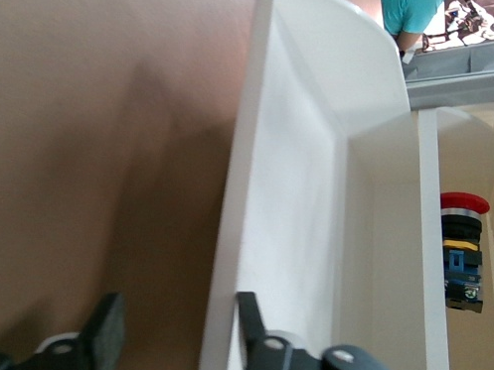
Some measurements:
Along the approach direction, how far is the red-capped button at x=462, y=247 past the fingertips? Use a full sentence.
Measured along the approach axis, the fingertips are short of the red-capped button at x=462, y=247 by 3.6 inches.
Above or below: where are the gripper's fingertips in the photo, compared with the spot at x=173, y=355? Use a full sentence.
The gripper's fingertips appear above the spot at x=173, y=355 in the photo.
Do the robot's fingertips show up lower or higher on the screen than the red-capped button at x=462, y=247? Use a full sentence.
In the image, the robot's fingertips appear lower than the red-capped button at x=462, y=247.
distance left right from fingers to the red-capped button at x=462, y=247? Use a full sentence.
To be in line with the red-capped button at x=462, y=247, the fingertips should slide 7.2 inches to the right.
